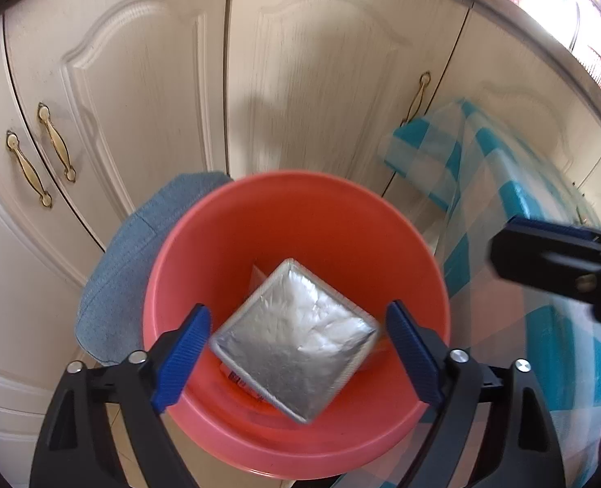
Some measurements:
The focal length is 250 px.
Q: How far is the red bucket near x=228, y=233 located from the spot at x=355, y=37?
1) 0.60 m 2) 0.38 m
A: 2)
Q: Depth check: is the spot at x=190, y=252 in front of the red bucket near x=228, y=233 from the camera's point of view?
1) Yes 2) No
A: 1)
Q: Determine whether the spot at x=355, y=37 or the square silver foil packet near x=298, y=339 is closer to the camera.
1) the square silver foil packet near x=298, y=339 2) the spot at x=355, y=37
A: 1)
Q: What's the distance from my viewpoint to the spot at x=431, y=181?
1) 0.40 m 2) 0.80 m
A: 1)
